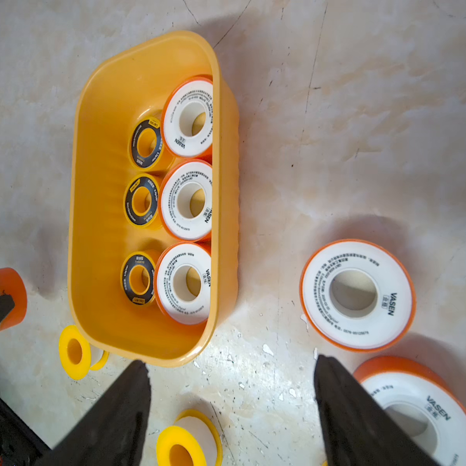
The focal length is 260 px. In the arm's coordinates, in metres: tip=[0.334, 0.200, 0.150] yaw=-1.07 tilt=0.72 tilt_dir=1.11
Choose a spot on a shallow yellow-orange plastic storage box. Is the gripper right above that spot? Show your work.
Shallow yellow-orange plastic storage box: at (128, 88)
Spot straight below the gripper: (301, 314)
Gap right in the image ~ -0.168 m
Gap up in the image ~ 0.200 m
Image right, in the arm's axes = (cos(yaw), sin(yaw)) = (cos(-1.07), sin(-1.07)) = (0.480, -0.877)
Image up, in the arm's axes = (-sin(yaw), cos(yaw)) = (0.877, 0.480)
Move = gap right * image right + gap up * image up = -0.168 * (0.480, -0.877) + 0.200 * (0.877, 0.480) = (0.095, 0.243) m
Goal = tip + move = (0.334, 0.200) + (0.095, 0.243) = (0.429, 0.443) m
Length of the move = sqrt(0.095**2 + 0.243**2) = 0.261 m
Lined up (within 0.02 m)? 0.261 >= 0.02, so no
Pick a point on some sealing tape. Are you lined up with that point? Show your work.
Sealing tape: at (356, 284)
Spot straight below the gripper: (301, 314)
Gap right in the image ~ 0.037 m
Gap up in the image ~ 0.021 m
Image right, in the arm's axes = (cos(yaw), sin(yaw)) = (cos(-1.07), sin(-1.07)) = (0.480, -0.877)
Image up, in the arm's axes = (-sin(yaw), cos(yaw)) = (0.877, 0.480)
Move = gap right * image right + gap up * image up = 0.037 * (0.480, -0.877) + 0.021 * (0.877, 0.480) = (0.036, -0.022) m
Goal = tip + move = (0.334, 0.200) + (0.036, -0.022) = (0.370, 0.178) m
Length of the move = sqrt(0.036**2 + (-0.022)**2) = 0.042 m
Lined up (within 0.02 m)? 0.042 >= 0.02, so no
